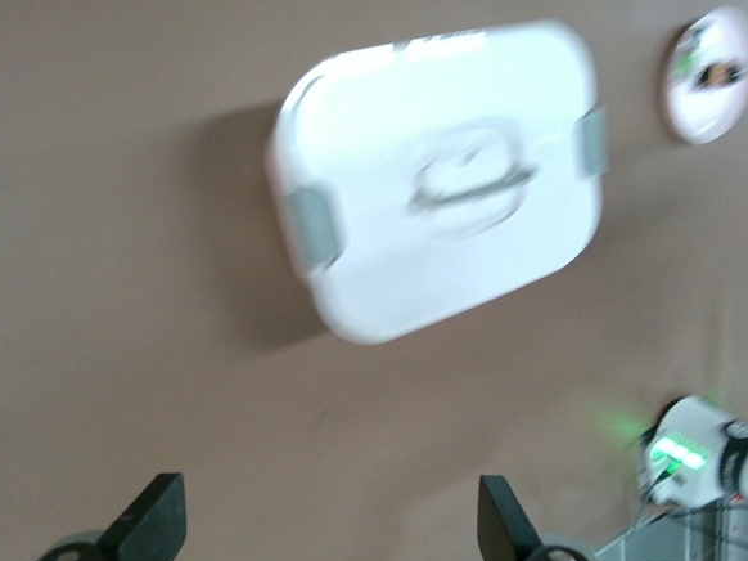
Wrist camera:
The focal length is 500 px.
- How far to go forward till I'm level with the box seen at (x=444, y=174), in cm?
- approximately 29.7 centimeters
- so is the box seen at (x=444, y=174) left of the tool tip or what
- no
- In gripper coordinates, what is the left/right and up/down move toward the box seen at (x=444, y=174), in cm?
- right by 8.3 centimeters, up by 16.2 centimeters
